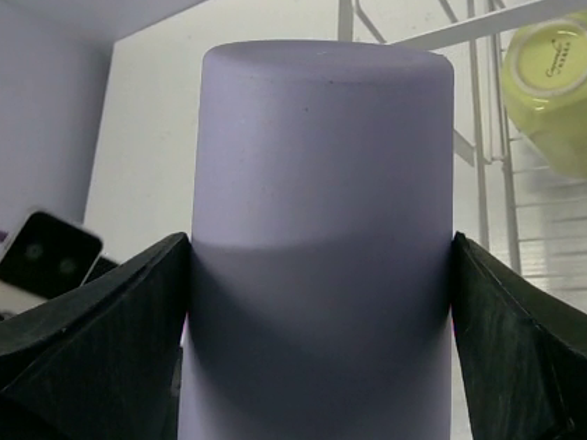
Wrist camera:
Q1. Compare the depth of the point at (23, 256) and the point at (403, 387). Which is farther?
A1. It would be the point at (23, 256).

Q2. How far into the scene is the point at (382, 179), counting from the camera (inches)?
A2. 4.4 inches or so.

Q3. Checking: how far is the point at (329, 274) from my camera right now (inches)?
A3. Close to 4.5 inches.

